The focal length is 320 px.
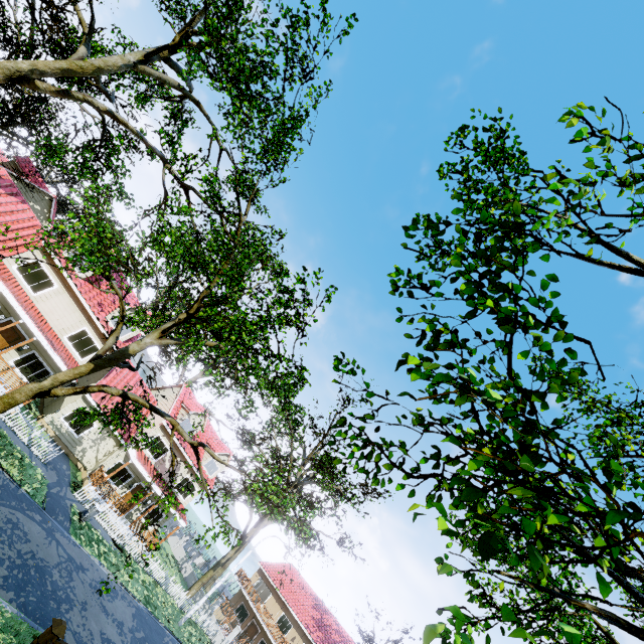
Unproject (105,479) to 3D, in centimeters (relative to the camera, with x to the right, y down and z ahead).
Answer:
(-1516, 1101, 2252)

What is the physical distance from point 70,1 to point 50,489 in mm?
31230

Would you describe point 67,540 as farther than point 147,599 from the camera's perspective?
No

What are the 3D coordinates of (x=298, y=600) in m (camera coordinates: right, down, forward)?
(-2.86, 33.67, 38.97)

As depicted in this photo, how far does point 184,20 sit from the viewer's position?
25531 millimetres

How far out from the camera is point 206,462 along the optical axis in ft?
95.8

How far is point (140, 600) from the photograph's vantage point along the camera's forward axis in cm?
2009

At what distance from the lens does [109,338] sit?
10.1 m

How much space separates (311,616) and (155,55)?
55212mm

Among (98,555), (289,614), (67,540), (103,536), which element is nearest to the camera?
(67,540)

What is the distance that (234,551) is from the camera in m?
31.4

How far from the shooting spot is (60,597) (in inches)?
505

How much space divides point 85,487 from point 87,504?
5.87 ft

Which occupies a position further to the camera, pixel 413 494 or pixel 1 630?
pixel 1 630

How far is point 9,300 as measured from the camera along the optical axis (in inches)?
712

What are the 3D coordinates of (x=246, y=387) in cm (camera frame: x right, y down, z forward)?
(-344, 298, 1458)

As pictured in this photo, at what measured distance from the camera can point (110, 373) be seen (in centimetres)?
2528

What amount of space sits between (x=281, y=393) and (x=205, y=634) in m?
31.2

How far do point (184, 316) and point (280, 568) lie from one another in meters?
47.2

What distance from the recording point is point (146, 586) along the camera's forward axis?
22.3 meters

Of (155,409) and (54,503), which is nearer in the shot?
(155,409)

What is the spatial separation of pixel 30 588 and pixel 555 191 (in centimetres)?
2220

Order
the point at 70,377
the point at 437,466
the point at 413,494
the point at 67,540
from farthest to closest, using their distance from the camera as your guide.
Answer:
the point at 67,540 → the point at 70,377 → the point at 437,466 → the point at 413,494
